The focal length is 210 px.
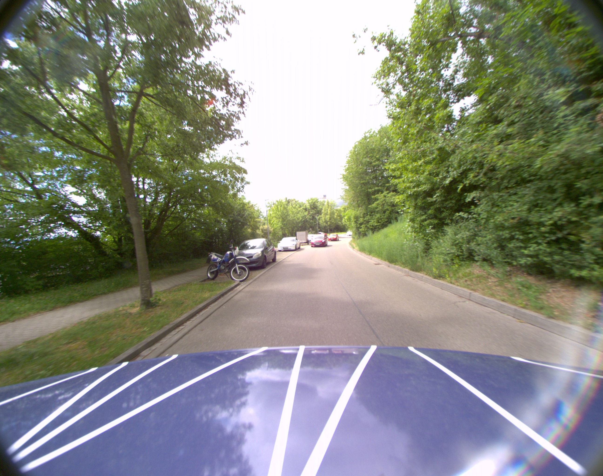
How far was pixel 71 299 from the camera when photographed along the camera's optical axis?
588 centimetres

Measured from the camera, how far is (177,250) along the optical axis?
13221 millimetres

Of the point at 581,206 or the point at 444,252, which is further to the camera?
the point at 444,252

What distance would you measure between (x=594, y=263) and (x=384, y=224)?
2141 centimetres

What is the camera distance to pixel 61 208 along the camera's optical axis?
7081mm

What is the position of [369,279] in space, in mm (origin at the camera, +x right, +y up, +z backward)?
(2521, -1483, -8038)

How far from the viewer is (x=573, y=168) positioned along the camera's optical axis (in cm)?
317

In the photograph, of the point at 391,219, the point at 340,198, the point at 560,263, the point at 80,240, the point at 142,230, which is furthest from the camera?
the point at 340,198

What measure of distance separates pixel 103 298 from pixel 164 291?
155 cm

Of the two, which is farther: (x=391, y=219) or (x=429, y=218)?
(x=391, y=219)

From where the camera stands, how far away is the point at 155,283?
331 inches

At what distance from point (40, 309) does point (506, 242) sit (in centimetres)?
1062

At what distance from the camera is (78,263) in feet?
29.3

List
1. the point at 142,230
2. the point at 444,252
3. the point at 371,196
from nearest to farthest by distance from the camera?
the point at 444,252 < the point at 142,230 < the point at 371,196

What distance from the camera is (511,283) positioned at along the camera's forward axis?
179 inches

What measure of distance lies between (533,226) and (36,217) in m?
12.8

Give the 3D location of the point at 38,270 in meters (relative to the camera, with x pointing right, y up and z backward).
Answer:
(-10.70, -1.23, -8.56)

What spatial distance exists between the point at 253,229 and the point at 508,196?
2179cm

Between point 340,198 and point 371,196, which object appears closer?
point 371,196

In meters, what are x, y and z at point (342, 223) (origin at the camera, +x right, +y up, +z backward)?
(14.96, 6.09, -79.09)

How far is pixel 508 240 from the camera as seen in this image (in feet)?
13.7

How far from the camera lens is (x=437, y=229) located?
24.6 ft

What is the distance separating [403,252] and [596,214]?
18.3ft
